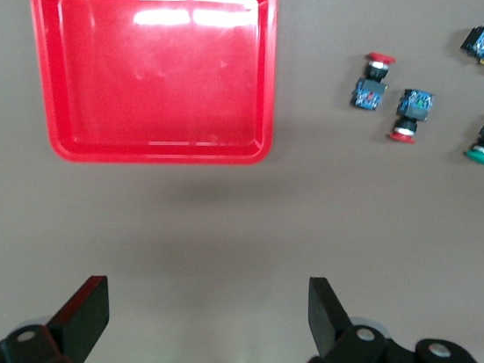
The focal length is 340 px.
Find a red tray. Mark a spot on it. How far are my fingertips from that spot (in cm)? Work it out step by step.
Where the fingertips would meet: at (209, 284), depth ≈ 16.4 cm
Red tray: at (154, 83), depth ≈ 50.7 cm
Ahead = object depth − fingertip depth = 50.7 − 16.4 = 34.3 cm
Right of the fingertips ≈ -10.4 cm
Down from the fingertips ≈ -17.1 cm
Straight-line distance = √(ahead² + right² + down²) = √(34.3² + (-10.4)² + (-17.1)²) = 39.7 cm
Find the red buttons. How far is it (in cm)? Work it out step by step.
Location: (371, 83)
Edges: (361, 108), (384, 55)
Span in pixels = √((384 − 361)² + (108 − 55)²) = 58 px
Actual span ≈ 7.9 cm
Depth = focal length × actual span / span in pixels = 340 × 7.9 / 58 = 46.3 cm
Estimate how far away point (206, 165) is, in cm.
54.2
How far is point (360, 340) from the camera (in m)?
0.102
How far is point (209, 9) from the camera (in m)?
0.480
